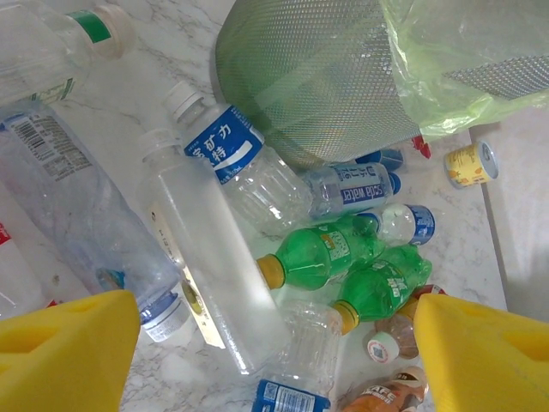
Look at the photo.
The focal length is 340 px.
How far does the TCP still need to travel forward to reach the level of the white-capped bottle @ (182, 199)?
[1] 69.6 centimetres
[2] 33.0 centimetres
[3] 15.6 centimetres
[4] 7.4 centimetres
3
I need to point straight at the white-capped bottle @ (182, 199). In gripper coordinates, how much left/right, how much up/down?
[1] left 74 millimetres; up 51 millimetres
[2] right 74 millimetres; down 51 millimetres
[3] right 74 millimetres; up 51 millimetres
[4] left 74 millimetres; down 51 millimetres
4
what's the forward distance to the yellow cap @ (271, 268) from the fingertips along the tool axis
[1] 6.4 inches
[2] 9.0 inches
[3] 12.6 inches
1
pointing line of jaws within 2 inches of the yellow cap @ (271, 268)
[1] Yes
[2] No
2
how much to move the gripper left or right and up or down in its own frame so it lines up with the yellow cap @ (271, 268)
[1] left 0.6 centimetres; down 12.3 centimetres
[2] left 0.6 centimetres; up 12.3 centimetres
1
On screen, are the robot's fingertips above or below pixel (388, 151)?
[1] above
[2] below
2
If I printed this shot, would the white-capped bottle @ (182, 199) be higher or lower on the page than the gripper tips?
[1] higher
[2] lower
1
